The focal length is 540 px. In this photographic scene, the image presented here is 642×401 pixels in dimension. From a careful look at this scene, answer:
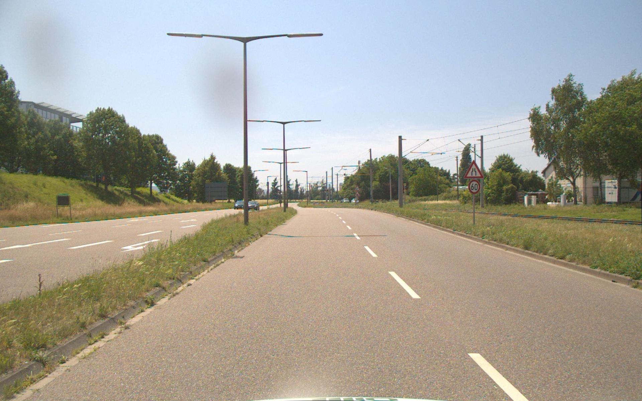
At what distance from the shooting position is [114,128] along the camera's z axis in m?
71.5

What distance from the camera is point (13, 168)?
208ft

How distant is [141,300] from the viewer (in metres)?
7.49

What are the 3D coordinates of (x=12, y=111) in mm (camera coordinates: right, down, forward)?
(-24767, -6469, 42681)

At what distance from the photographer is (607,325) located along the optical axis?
21.3 feet

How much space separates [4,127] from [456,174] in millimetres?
38390

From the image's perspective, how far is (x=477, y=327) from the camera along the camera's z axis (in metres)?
6.31

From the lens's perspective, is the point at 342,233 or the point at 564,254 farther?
the point at 342,233

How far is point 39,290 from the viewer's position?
875 cm

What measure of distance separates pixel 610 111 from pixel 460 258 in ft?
130

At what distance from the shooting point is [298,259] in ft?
43.0

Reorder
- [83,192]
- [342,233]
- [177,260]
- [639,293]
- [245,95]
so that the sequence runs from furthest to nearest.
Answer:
[83,192] → [245,95] → [342,233] → [177,260] → [639,293]

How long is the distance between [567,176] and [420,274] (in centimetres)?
6224

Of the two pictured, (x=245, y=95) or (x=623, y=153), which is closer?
(x=245, y=95)

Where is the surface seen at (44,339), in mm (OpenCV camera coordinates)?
(-2681, 1293, 5136)

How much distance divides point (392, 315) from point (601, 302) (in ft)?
11.0

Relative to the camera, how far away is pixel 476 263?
12.4 m

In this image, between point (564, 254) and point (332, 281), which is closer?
point (332, 281)

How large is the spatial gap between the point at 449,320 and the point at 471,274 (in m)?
4.12

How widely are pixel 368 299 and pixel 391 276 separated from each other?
2.49 meters

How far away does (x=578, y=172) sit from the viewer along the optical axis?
53.9 metres

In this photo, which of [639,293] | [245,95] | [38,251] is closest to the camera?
[639,293]

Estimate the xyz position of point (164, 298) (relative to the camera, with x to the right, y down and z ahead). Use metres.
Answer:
(-2.46, 1.46, 8.19)
